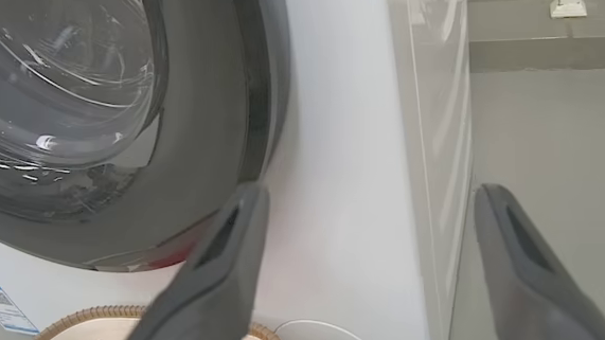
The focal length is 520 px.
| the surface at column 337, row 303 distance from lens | 0.492 m |
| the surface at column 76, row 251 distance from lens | 0.512 m |
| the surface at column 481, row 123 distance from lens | 1.002 m |
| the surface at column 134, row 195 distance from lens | 0.445 m |
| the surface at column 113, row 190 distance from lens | 0.457 m |
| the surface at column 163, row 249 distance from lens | 0.458 m |
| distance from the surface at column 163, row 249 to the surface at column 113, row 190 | 0.065 m |
